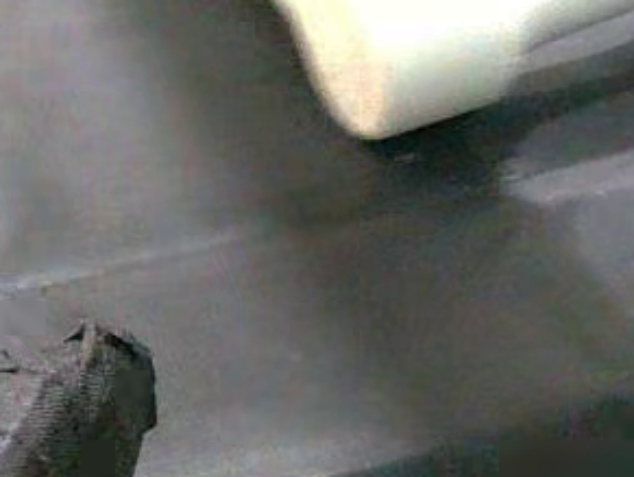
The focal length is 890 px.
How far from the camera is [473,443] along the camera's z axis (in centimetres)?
18.8

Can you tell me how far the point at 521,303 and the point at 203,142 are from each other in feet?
0.339

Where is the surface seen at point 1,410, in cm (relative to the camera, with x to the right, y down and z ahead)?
(-2.7, 1.5, 7.7)

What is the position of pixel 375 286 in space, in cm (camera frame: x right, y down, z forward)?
(1.5, 1.2, 21.6)

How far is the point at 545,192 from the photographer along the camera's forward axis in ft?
0.754

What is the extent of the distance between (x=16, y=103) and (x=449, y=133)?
0.134m

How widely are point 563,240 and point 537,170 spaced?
0.024 m

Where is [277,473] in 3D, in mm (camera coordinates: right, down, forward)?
(-8, 50, 187)

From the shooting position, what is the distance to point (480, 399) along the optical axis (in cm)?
19.3

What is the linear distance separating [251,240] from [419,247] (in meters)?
0.043

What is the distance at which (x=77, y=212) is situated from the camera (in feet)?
0.797

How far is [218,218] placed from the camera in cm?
23.6

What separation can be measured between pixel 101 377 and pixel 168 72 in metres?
0.208

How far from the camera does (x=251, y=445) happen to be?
0.628 feet

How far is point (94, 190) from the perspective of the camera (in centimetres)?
24.8

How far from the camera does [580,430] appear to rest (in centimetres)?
18.9

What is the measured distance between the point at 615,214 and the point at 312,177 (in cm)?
8.0

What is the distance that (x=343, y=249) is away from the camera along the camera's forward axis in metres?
0.224

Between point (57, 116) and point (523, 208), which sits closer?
point (523, 208)
